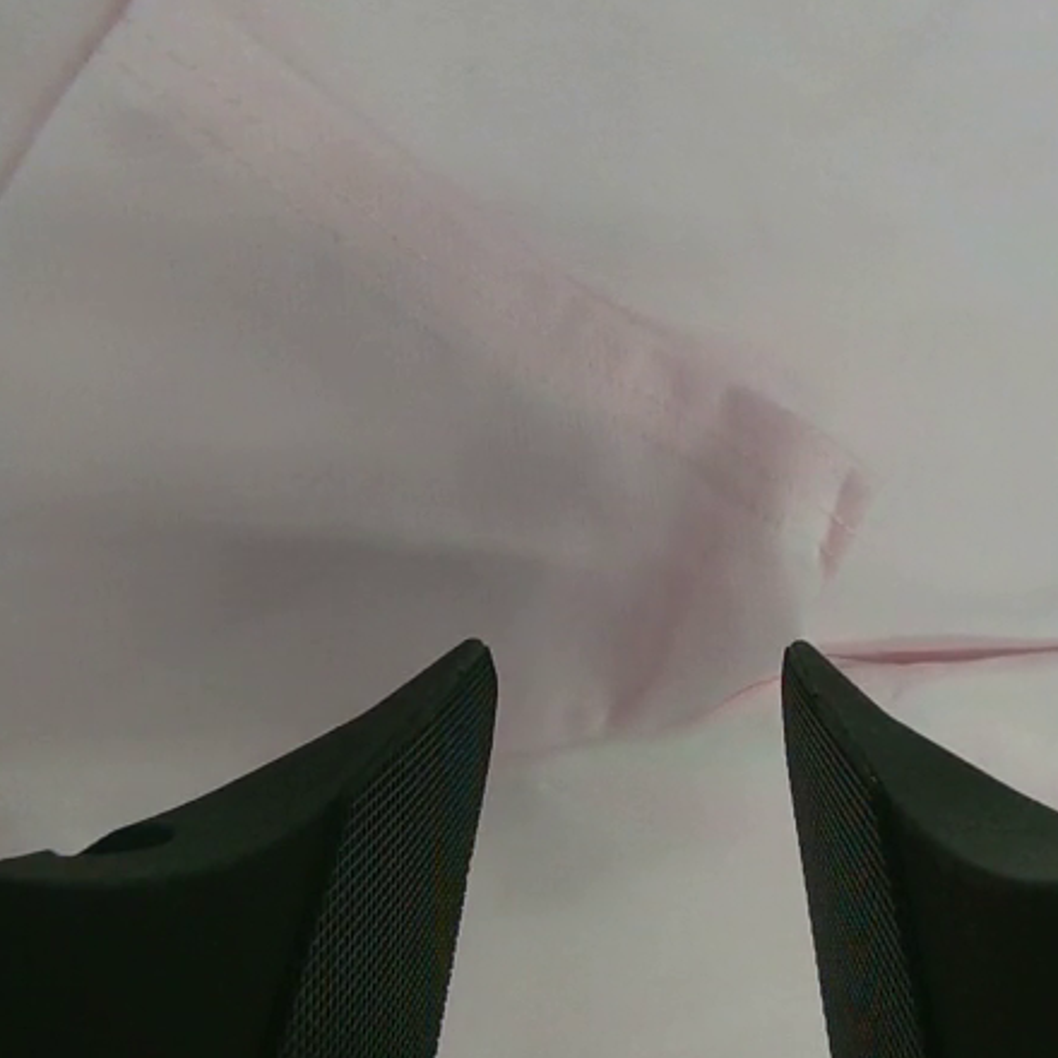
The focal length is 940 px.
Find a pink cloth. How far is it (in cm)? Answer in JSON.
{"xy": [258, 429], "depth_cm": 16.2}
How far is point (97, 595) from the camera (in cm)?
15.6
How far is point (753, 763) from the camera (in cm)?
22.0
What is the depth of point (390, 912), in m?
0.09
